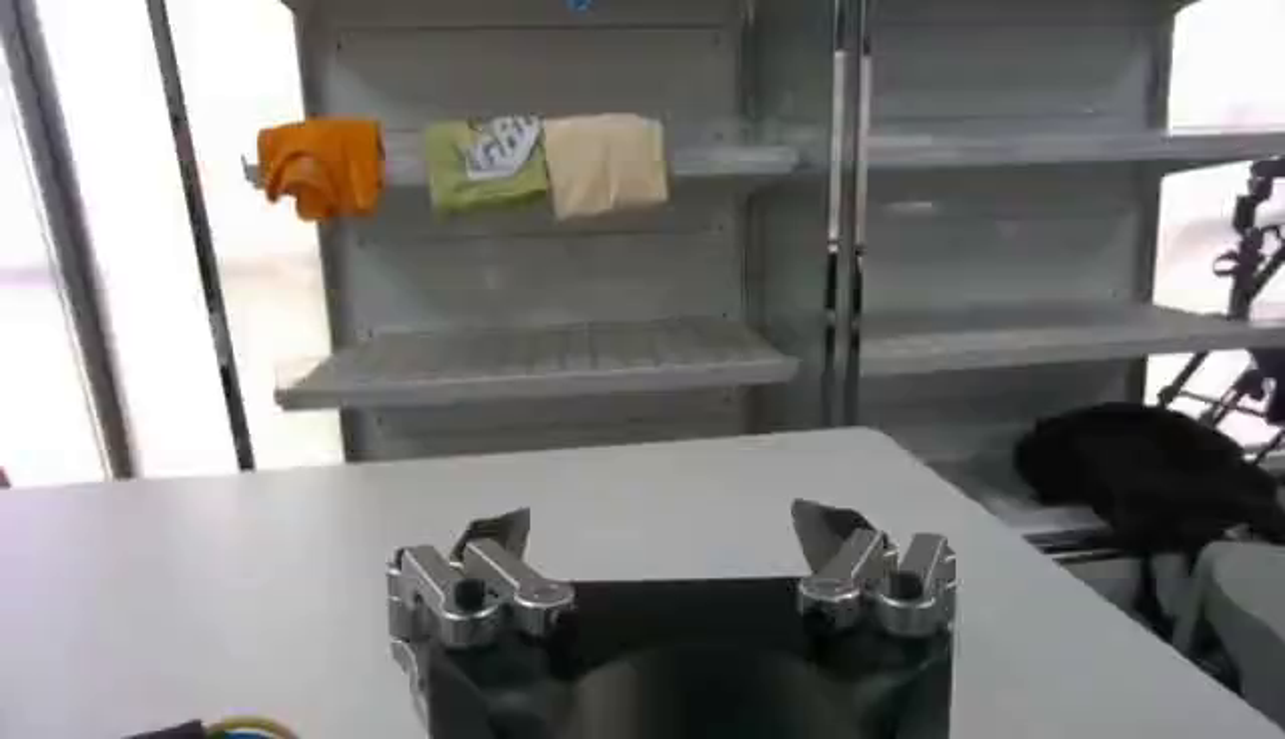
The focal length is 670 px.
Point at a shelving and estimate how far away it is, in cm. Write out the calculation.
Pixel: (679, 352)
Endpoints: (311, 374), (774, 350)
Apparent span = sqrt((774 - 311)^2 + (374 - 350)^2) = 464 px
Actual span ≈ 86.5 cm
Depth = focal length * actual span / apparent span = 670 * 86.5 / 464 = 124.9 cm
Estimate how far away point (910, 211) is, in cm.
153.2
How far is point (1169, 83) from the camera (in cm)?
156.5
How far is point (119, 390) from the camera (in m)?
1.70
